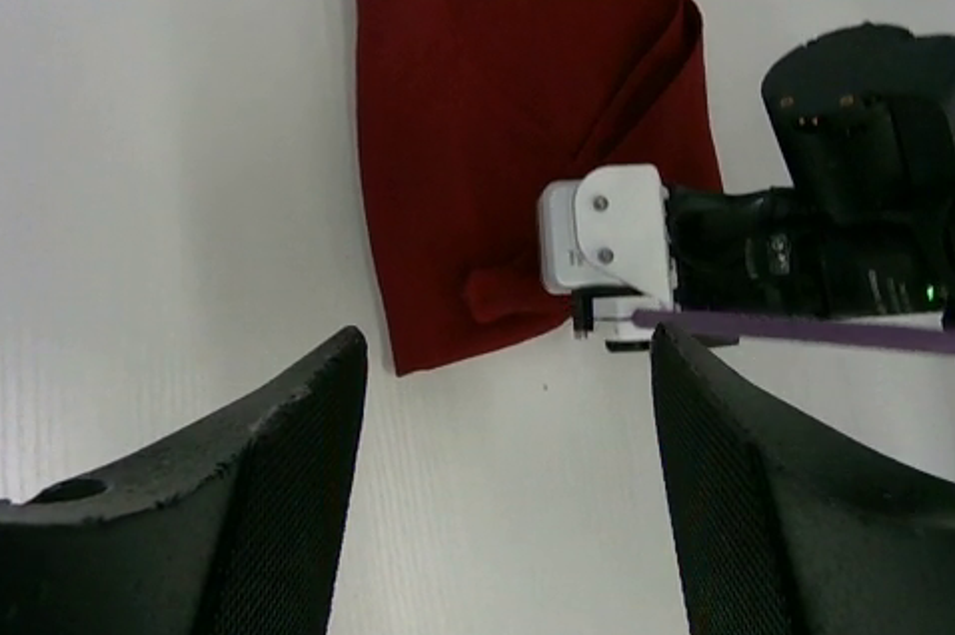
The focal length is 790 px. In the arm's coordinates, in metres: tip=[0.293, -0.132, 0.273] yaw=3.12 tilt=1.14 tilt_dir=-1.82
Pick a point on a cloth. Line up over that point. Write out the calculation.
Cloth: pixel (532, 54)
Where the gripper would land: (270, 367)
Error right in the image ~ 0.141 m
Error up in the image ~ 0.188 m
Image right, in the arm's axes = (cos(yaw), sin(yaw)) = (cos(3.12), sin(3.12)) = (-1.000, 0.022)
Image up, in the arm's axes = (-sin(yaw), cos(yaw)) = (-0.022, -1.000)
Move = error right * image right + error up * image up = 0.141 * (-1.000, 0.022) + 0.188 * (-0.022, -1.000) = (-0.145, -0.185) m
Goal = tip + move = (0.293, -0.132) + (-0.145, -0.185) = (0.148, -0.317) m
Distance to move = sqrt((-0.145)**2 + (-0.185)**2) = 0.235 m
Lined up to begin with (within 0.02 m)? 0.235 >= 0.02, so no
